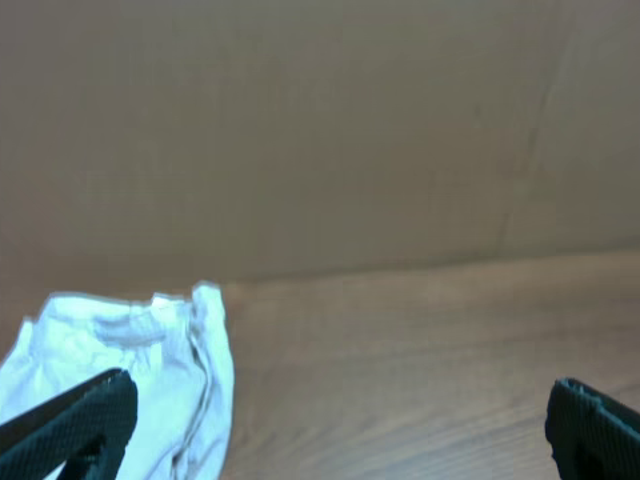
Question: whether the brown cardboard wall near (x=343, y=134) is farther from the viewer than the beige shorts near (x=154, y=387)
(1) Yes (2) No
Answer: 1

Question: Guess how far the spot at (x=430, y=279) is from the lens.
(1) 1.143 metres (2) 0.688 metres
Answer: 2

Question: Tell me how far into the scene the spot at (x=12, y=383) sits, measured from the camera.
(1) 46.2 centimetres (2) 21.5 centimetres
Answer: 1

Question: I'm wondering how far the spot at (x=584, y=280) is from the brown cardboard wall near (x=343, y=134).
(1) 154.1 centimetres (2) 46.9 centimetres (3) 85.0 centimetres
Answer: 2

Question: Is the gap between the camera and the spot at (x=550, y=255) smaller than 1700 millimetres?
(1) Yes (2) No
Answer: 1

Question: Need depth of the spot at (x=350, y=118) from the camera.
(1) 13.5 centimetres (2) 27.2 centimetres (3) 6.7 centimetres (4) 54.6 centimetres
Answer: 4

